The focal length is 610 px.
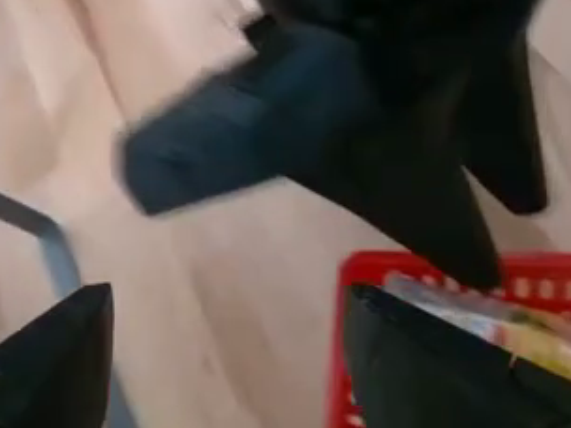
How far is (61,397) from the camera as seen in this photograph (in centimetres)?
7.1

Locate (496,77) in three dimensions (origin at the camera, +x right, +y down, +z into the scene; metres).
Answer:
(0.064, -0.043, 0.203)

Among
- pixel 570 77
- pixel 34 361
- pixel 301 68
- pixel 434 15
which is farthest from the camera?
pixel 570 77

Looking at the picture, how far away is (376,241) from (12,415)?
0.23 meters

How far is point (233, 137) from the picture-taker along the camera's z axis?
0.375 feet

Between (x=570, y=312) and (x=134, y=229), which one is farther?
(x=134, y=229)

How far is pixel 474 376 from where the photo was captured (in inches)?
2.93

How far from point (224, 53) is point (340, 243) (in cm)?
13.1

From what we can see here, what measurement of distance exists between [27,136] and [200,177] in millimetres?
289

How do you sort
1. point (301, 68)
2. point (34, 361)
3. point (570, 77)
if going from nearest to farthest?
point (34, 361) < point (301, 68) < point (570, 77)

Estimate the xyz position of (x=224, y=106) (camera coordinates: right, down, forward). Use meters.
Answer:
(-0.012, -0.021, 0.116)

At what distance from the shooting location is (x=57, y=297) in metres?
0.32

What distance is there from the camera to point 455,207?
174 mm

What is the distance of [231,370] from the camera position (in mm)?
276

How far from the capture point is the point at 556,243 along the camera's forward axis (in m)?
0.26

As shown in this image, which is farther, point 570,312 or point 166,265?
point 166,265

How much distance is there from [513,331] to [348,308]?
117 mm

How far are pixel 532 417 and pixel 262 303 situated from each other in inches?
8.72

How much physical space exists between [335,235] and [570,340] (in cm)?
10.7

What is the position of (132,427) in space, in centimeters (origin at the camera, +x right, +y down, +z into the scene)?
(-7.2, 10.1, 28.0)

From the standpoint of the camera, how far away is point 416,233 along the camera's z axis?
183mm

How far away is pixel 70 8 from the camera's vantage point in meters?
0.40

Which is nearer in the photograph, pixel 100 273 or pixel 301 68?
pixel 301 68
